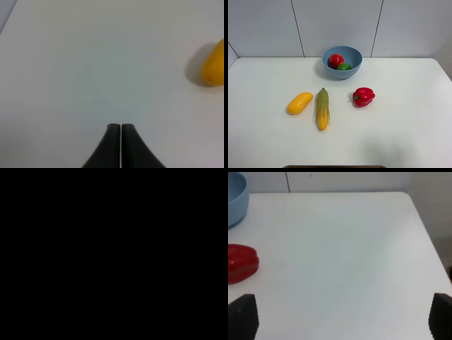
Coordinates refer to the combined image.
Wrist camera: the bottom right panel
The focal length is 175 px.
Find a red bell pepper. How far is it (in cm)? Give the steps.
Position in the image: (241, 263)
Endpoints: (243, 245), (243, 280)
Size in the image = 280 − 245 = 35 px
True size ≈ 8.1 cm
Depth = focal length × true size / size in the image = 175 × 8.1 / 35 = 40.5 cm
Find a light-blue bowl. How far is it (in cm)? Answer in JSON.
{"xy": [236, 202], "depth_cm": 46.5}
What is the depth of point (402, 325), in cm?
35.7
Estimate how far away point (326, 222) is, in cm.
54.8
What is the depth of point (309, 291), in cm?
39.8
